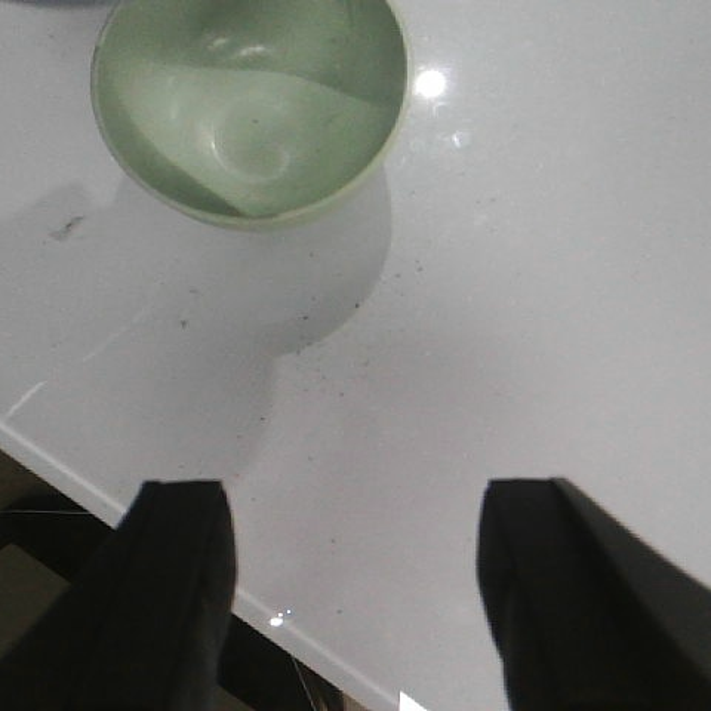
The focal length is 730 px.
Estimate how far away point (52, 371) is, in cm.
34.4
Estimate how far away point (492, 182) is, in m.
0.360
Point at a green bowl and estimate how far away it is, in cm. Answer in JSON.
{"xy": [251, 104], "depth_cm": 35.4}
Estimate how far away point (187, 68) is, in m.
0.343
